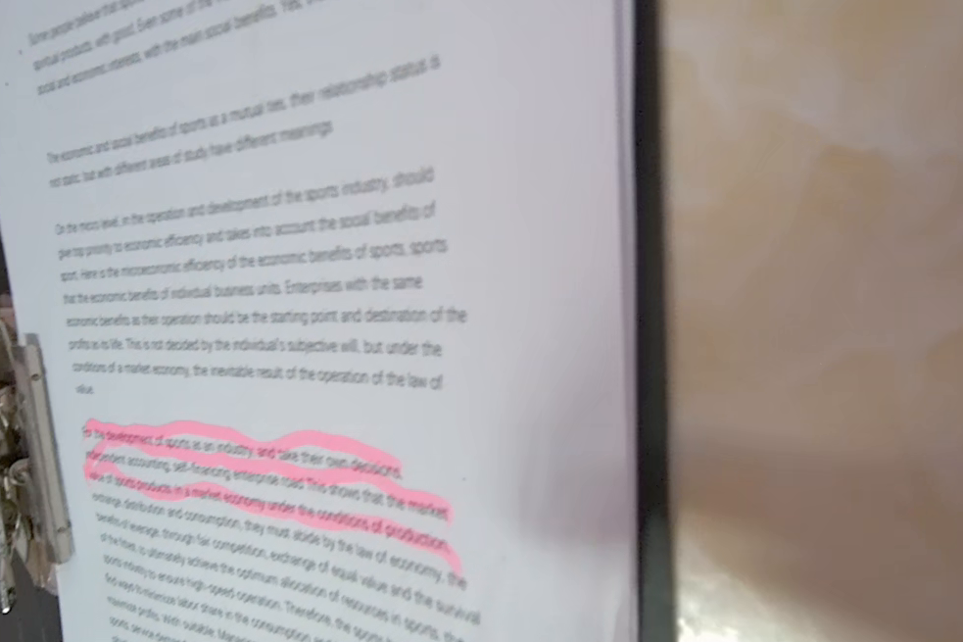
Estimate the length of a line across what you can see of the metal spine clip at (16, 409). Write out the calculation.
Actual span ≈ 9.8 cm
Endpoints: (4, 295), (37, 586)
Span in the image = √((37 − 4)² + (586 − 295)²) = 293 px
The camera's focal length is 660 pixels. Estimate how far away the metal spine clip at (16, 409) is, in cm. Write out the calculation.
Depth = focal length × actual span / span in the image = 660 × 9.8 / 293 = 22.1 cm
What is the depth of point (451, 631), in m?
0.15
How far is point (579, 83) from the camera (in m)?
0.12
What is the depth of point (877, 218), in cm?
9.7
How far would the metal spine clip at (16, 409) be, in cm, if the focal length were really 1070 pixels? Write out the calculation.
Depth = focal length × actual span / span in the image = 1070 × 9.8 / 293 = 35.8 cm
